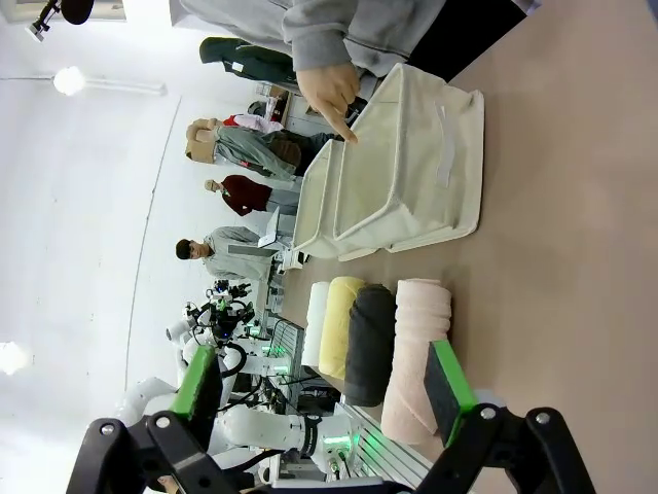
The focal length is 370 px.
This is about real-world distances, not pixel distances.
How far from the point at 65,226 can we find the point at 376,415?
5.926m

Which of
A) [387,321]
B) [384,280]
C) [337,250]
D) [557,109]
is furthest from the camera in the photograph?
[337,250]

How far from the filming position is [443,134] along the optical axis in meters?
0.464

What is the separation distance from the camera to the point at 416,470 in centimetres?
69.2

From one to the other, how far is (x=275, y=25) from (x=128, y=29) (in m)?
4.444

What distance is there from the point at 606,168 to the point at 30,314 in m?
6.415

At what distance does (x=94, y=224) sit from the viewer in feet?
16.287

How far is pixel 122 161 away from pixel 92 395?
3631mm

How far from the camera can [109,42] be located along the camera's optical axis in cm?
378.8

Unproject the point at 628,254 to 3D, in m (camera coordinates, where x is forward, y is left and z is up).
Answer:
(0.240, -0.249, 0.000)

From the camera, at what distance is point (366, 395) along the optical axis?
0.587m

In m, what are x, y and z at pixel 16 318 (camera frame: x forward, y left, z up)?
(4.249, 4.829, -0.991)

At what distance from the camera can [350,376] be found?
61.1 centimetres

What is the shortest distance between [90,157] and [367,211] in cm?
588.7

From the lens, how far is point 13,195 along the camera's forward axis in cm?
438.5

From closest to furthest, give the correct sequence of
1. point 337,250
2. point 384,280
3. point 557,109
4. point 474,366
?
point 557,109 → point 474,366 → point 384,280 → point 337,250

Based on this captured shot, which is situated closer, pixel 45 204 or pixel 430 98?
pixel 430 98

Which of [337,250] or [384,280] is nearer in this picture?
[384,280]

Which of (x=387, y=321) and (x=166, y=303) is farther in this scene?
(x=166, y=303)

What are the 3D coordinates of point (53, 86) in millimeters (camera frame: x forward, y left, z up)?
(4459, 4504, 2729)

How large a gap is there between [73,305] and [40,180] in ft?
6.775

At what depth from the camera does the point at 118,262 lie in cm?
507.4

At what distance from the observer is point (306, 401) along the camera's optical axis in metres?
2.077
